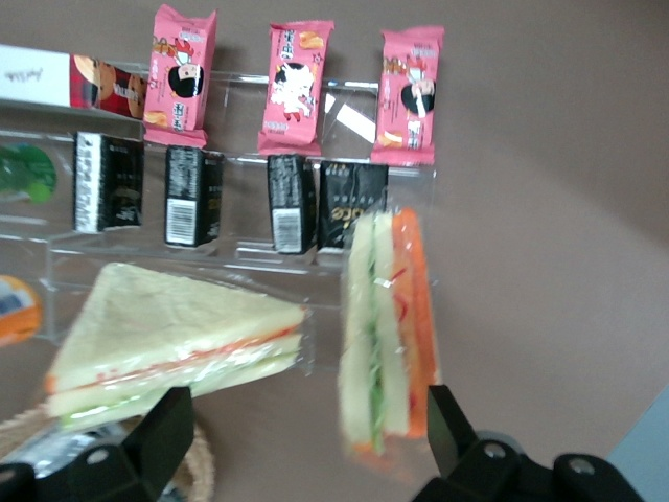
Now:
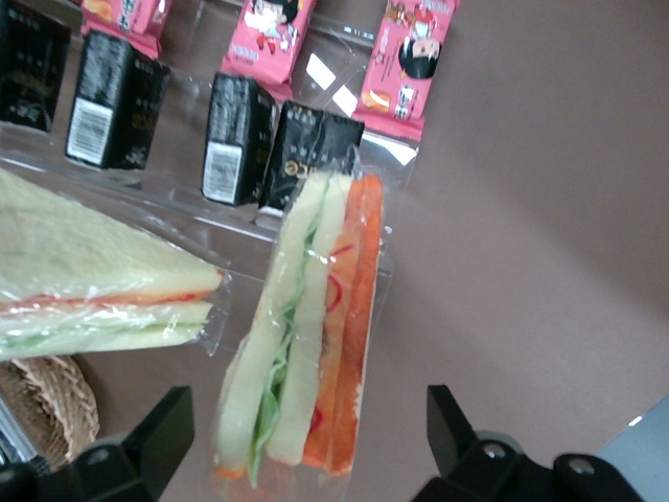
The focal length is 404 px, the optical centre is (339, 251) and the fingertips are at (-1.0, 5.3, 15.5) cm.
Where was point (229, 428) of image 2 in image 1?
[352, 418]
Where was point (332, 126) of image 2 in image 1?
[363, 173]
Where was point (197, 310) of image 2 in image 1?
[291, 341]
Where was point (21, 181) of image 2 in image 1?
[144, 271]
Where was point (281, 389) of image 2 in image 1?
[381, 384]
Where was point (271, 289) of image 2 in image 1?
[353, 314]
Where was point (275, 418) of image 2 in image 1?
[383, 405]
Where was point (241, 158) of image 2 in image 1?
[301, 216]
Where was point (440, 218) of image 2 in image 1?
[465, 221]
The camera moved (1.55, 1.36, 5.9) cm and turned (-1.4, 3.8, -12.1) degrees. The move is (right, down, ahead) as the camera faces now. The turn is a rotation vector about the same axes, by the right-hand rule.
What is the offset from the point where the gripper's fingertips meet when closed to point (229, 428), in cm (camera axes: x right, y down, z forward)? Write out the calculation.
In image 1: (352, 418)
Lens distortion: small
Corrected for the turn = (352, 418) rotated by (1.4, -3.8, 12.1) degrees = (291, 403)
Parallax in x = 291 - 229 = 62 px
Pixels from centre = 291 - 339 = -48 px
Depth = (focal length * move right - pixels from centre * move ahead) / parallax = (404 * 1.55 - (-48) * 5.9) / 62 = (626.2 - (-283.2)) / 62 = 909.4 / 62 = 14.7 cm
Right of the camera = (x - centre x) * depth / focal length = (229 - 339) * 14.7 / 404 = -4.0 cm
Down from the camera = (y - centre y) * depth / focal length = (428 - 251) * 14.7 / 404 = 6.4 cm
Offset = (right, down, depth) - fingertips = (-4.0, 6.4, 14.7) - (-1.0, 5.3, 15.5) = (-3.0, 1.1, -0.8) cm
Between the fingers? maybe
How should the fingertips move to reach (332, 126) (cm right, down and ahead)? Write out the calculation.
In image 1: (363, 173)
Lens distortion: small
Corrected for the turn = (363, 173) rotated by (1.4, -3.8, 12.1) degrees = (353, 167)
Parallax in y = 167 - 126 = 41 px
Pixels from centre = 167 - 251 = -84 px
Depth = (focal length * move down - pixels from centre * move ahead) / parallax = (404 * 1.36 - (-84) * 5.9) / 41 = (549.44 - (-495.6)) / 41 = 1045.04 / 41 = 25.5 cm
Right of the camera = (x - centre x) * depth / focal length = (332 - 339) * 25.5 / 404 = -0.4 cm
Down from the camera = (y - centre y) * depth / focal length = (126 - 251) * 25.5 / 404 = -7.9 cm
Offset = (right, down, depth) - fingertips = (-0.4, -7.9, 25.5) - (-1.0, 5.3, 15.5) = (0.6, -13.2, 10.0) cm
Between the fingers? no
